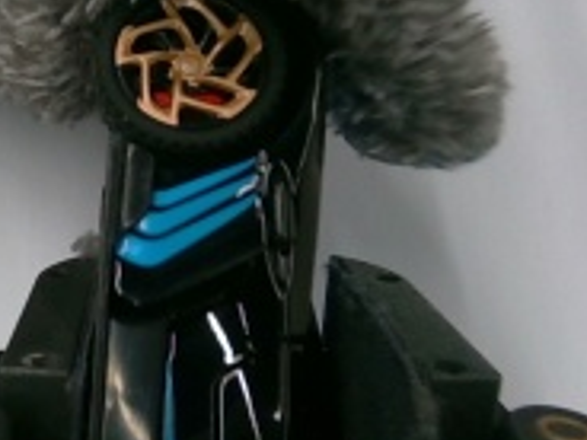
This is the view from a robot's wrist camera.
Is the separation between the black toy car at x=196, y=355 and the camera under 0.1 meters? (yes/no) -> yes
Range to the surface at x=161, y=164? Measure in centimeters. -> 8.3 centimeters
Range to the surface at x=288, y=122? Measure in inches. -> 3.4 inches
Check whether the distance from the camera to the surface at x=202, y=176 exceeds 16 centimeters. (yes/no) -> no
